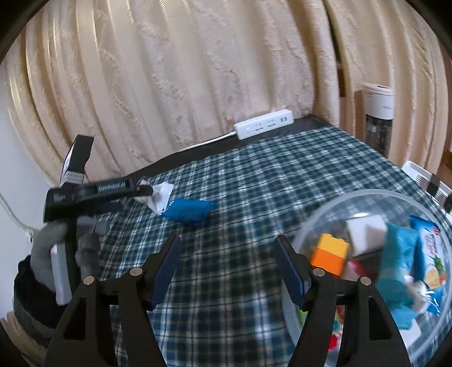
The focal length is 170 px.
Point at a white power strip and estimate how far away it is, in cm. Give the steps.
Location: (264, 124)
Edge pixels: (261, 115), (266, 132)
Apparent size = √((266 − 261)² + (132 − 115)²) = 18 px
Real size ≈ 5.1 cm
Depth = focal length × real size ÷ apparent size = 170 × 5.1 ÷ 18 = 48.2 cm
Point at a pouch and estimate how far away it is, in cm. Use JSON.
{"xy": [188, 210], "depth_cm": 27.6}
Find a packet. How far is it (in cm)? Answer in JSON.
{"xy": [161, 196], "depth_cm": 33.1}
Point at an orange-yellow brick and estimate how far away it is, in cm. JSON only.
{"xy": [332, 249], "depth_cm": 13.8}
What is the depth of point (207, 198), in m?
0.32
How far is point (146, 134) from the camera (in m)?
0.49
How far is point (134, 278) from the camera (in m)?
0.07
